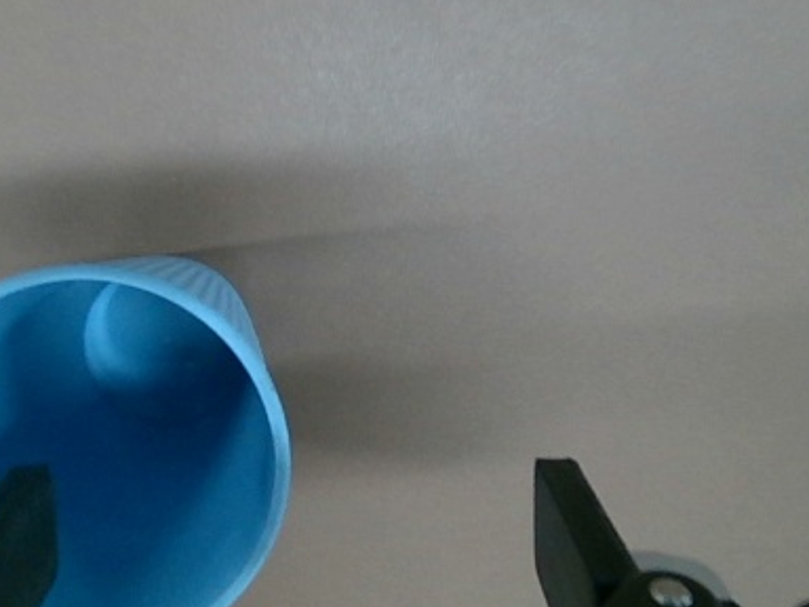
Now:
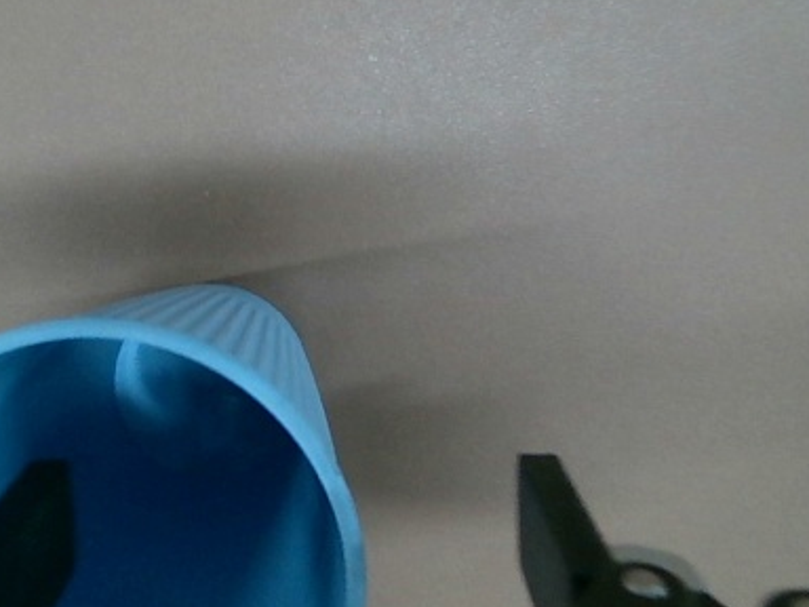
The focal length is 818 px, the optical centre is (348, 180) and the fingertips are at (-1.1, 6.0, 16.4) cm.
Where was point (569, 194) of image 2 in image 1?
[478, 198]
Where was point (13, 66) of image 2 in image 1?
[11, 60]
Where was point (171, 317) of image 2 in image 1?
[150, 271]
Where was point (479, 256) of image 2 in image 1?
[401, 245]
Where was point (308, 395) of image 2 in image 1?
[258, 350]
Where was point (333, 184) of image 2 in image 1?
[282, 178]
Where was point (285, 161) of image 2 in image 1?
[242, 156]
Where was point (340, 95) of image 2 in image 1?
[292, 103]
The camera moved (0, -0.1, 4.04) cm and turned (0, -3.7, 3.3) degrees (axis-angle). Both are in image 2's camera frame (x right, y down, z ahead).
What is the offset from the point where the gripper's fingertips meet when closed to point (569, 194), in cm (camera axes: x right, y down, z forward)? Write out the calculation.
Match in image 1: (478, 198)
Lens distortion: small
Corrected for the turn = (478, 198) rotated by (0, 3.7, -3.3) degrees = (534, 189)
Disparity in x = 534 - 569 = -35 px
Pixels from centre = 534 - 348 = 186 px
Depth = (focal length * move right - pixels from centre * move ahead) / disparity = (818 * 0 - 186 * 4.04) / (-35) = (0 - 751.44) / (-35) = -751.44 / (-35) = 21.5 cm
Right of the camera = (x - centre x) * depth / focal length = (569 - 348) * 21.5 / 818 = 5.8 cm
Down from the camera = (y - centre y) * depth / focal length = (194 - 180) * 21.5 / 818 = 0.4 cm
From the fingertips = (right, down, depth) - fingertips = (5.8, 0.4, 21.5) - (-1.1, 6.0, 16.4) = (6.9, -5.6, 5.1) cm
Would the fingertips close on that exact spot? no
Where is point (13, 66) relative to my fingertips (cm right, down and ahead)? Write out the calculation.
Match in image 1: (11, 60)
Lens distortion: small
Corrected for the turn = (11, 60) rotated by (0, 3.7, -3.3) degrees = (65, 81)
Disparity in x = 65 - 13 = 52 px
Pixels from centre = 65 - 348 = -283 px
Depth = (focal length * move right - pixels from centre * move ahead) / disparity = (818 * 0 - (-283) * 4.04) / 52 = (0 - (-1143.32)) / 52 = 1143.32 / 52 = 22.0 cm
Right of the camera = (x - centre x) * depth / focal length = (13 - 348) * 22.0 / 818 = -9.0 cm
Down from the camera = (y - centre y) * depth / focal length = (66 - 180) * 22.0 / 818 = -3.1 cm
From the fingertips = (right, down, depth) - fingertips = (-9.0, -3.1, 22.0) - (-1.1, 6.0, 16.4) = (-7.9, -9.1, 5.6) cm
Would the fingertips close on that exact spot? no
